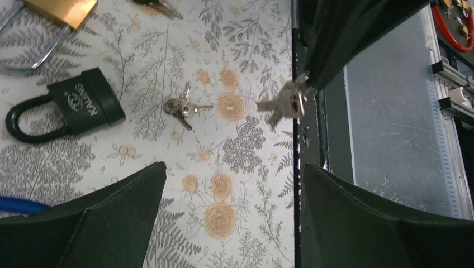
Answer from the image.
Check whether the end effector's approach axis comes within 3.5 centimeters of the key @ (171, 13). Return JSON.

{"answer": false}

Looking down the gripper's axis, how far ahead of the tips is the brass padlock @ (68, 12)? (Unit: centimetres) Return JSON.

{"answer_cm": 17.1}

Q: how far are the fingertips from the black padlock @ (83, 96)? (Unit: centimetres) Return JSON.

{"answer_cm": 16.8}

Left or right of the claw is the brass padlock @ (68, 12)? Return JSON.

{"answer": "left"}

